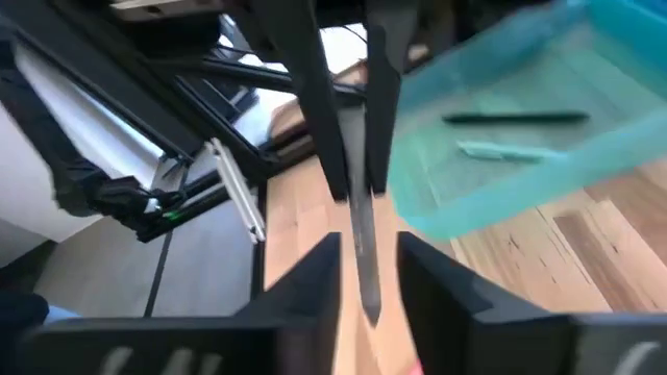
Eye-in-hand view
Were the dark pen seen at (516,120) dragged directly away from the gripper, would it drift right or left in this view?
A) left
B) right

B

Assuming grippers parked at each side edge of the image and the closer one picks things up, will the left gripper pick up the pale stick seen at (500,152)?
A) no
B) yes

A

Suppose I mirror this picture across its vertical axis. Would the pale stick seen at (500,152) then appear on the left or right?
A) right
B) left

B

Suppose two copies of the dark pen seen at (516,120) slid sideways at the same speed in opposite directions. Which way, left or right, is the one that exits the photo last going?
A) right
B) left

B

